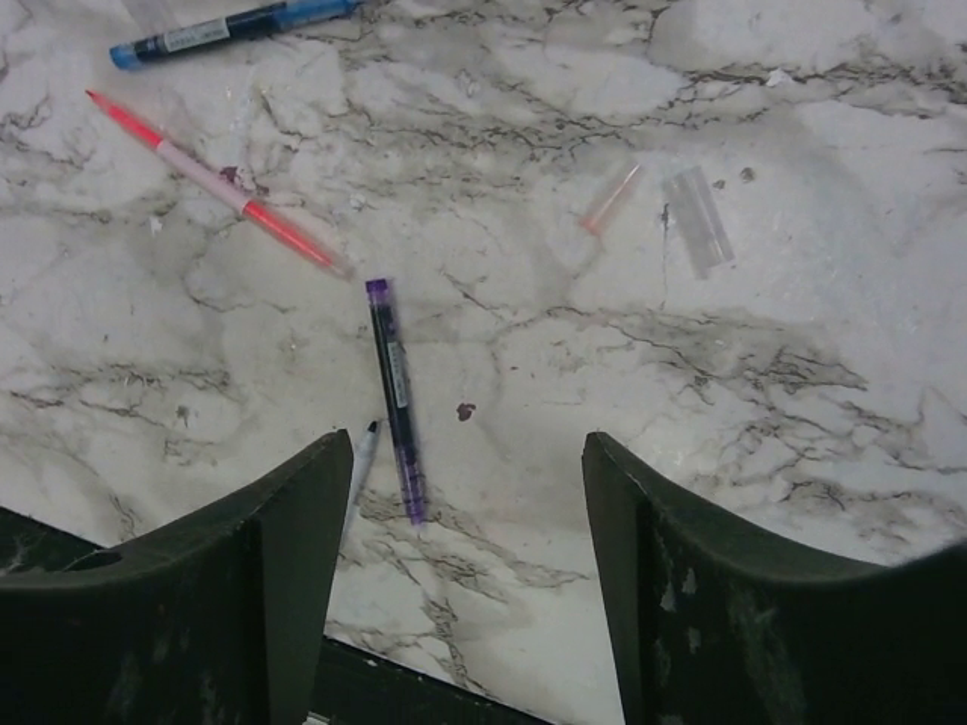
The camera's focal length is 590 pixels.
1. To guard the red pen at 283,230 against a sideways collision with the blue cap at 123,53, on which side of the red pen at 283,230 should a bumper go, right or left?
Left.
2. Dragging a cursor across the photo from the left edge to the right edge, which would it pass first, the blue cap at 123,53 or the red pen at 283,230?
The blue cap.
